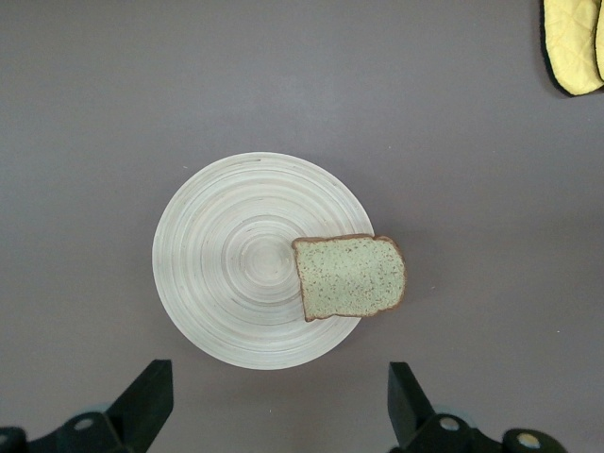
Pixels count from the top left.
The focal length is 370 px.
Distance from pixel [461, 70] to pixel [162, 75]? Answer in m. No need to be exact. 0.40 m
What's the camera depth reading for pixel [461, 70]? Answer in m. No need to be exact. 0.48 m
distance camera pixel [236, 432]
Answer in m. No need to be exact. 0.57 m
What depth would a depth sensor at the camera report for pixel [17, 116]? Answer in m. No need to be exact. 0.48 m
